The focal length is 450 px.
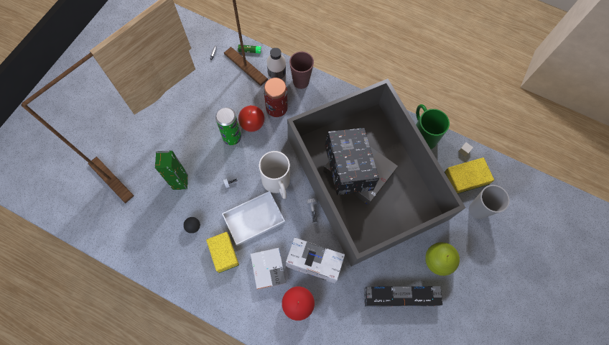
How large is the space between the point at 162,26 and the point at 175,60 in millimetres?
116

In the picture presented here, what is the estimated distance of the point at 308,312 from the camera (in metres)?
1.057

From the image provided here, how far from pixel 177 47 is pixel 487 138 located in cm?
168.9

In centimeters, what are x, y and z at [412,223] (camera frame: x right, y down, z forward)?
(29.0, 13.6, 119.6)

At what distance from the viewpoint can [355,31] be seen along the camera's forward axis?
2406mm

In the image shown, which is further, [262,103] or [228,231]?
[262,103]

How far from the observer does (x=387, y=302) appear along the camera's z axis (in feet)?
3.572

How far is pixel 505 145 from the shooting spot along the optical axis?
219.5cm

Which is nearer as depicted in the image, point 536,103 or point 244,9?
point 536,103

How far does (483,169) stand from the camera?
1.221 metres

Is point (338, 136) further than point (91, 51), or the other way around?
point (338, 136)

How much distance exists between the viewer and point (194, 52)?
136.7cm

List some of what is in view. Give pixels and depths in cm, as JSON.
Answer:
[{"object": "sponge", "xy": [470, 175], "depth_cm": 121.4}, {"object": "cup", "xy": [491, 200], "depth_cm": 118.1}, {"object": "bolt", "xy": [312, 207], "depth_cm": 118.7}, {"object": "mug", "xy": [431, 124], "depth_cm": 127.9}]

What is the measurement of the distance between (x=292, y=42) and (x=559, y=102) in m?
1.403

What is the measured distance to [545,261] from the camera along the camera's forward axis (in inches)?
46.17

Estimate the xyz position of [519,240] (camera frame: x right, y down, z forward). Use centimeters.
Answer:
(57.5, 18.1, 119.0)

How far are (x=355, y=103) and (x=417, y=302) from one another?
54.7 centimetres

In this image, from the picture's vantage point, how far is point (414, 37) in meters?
2.403
